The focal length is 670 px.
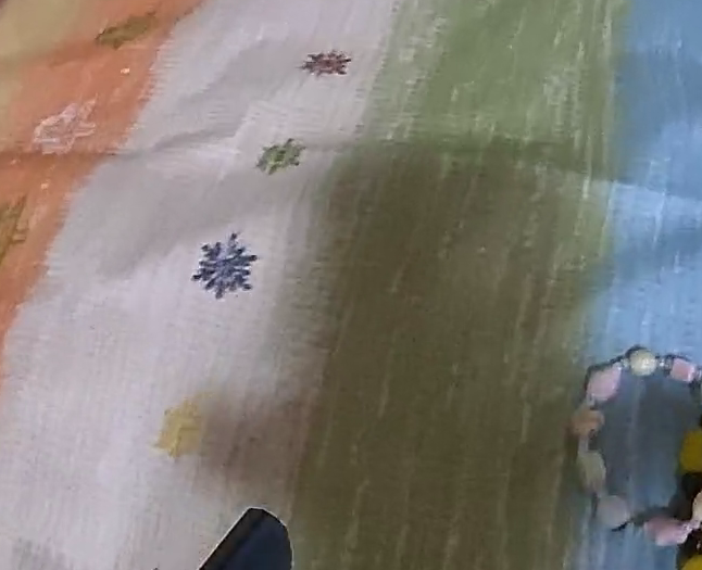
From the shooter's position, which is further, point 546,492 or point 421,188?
point 421,188

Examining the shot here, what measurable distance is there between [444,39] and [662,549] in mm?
233

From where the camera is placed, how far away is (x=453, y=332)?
21.9cm

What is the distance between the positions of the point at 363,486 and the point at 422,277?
0.074 metres

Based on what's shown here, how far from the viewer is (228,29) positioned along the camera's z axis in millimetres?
320

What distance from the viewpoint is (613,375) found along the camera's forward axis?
0.204 meters

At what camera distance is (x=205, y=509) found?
0.204 metres

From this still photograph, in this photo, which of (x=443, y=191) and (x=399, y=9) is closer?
(x=443, y=191)

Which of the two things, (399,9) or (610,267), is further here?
(399,9)

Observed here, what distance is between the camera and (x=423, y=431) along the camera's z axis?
0.205 meters

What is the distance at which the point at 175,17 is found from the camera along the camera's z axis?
1.098 feet

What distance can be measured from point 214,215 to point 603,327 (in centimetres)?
15.1

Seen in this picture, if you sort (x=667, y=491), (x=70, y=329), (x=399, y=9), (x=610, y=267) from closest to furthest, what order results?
(x=667, y=491)
(x=610, y=267)
(x=70, y=329)
(x=399, y=9)

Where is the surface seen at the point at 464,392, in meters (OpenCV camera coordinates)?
(0.036, 0.034, 0.209)

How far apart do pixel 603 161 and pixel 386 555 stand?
16.7 centimetres

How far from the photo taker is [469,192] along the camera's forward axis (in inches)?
9.65

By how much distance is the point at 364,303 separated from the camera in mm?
228

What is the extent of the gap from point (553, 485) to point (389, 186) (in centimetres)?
12.5

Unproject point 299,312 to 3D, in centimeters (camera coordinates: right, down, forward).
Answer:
(-1.8, 0.9, 23.0)

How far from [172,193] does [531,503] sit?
7.16 inches

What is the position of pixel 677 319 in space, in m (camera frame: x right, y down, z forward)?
(0.111, 0.011, 0.209)

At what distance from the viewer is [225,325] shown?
23.2cm

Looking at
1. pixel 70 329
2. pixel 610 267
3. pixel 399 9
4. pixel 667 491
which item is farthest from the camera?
pixel 399 9
